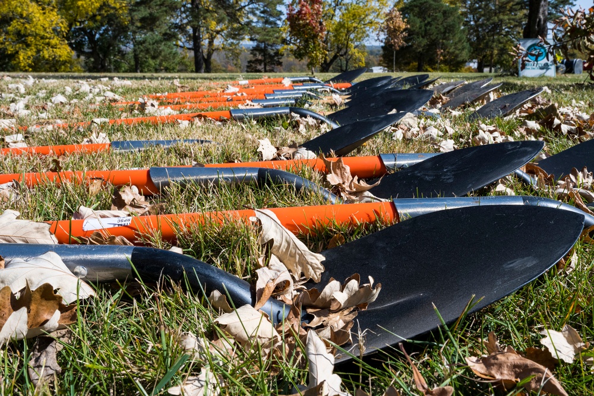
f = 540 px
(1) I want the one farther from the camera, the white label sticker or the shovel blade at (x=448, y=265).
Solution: the white label sticker
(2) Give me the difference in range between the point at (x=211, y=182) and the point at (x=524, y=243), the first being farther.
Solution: about 282 mm
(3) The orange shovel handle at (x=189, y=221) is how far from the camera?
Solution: about 687 mm
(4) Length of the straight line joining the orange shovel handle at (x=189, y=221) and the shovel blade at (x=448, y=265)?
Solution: about 321 mm
